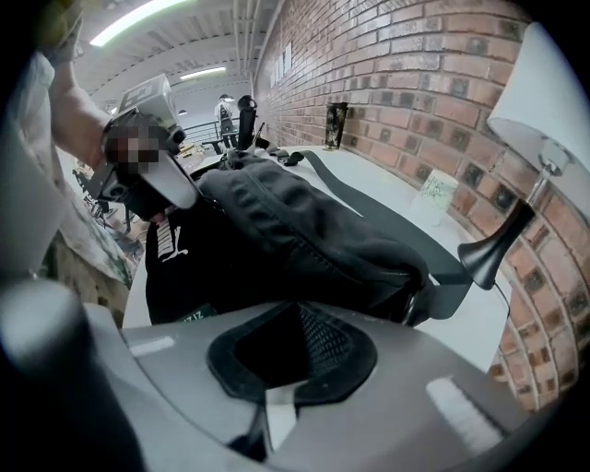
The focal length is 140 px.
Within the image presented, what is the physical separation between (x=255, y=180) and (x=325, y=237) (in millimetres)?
94

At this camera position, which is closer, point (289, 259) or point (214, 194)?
point (289, 259)

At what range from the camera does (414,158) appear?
0.943 feet

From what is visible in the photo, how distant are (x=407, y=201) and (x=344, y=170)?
18.6cm

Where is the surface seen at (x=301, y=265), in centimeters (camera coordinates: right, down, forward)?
(0.3, 2.1, 8.9)

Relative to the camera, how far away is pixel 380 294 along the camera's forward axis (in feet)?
0.260

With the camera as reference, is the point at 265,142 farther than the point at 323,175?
Yes

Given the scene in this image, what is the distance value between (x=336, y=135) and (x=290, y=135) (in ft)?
3.137

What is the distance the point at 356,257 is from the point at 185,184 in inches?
6.00

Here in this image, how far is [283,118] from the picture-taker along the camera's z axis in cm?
134.1

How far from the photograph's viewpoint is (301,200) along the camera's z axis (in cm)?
12.4

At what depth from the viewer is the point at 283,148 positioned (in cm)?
52.2

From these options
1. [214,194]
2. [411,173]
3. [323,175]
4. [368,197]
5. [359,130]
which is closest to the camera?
[214,194]

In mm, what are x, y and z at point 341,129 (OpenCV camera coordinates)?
(186, -431, 486)

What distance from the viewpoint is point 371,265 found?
79mm

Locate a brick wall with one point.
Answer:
(396,84)

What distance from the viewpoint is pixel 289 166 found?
1.175ft

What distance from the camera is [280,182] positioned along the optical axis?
0.480ft

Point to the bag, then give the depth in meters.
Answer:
(277,231), 0.099 meters
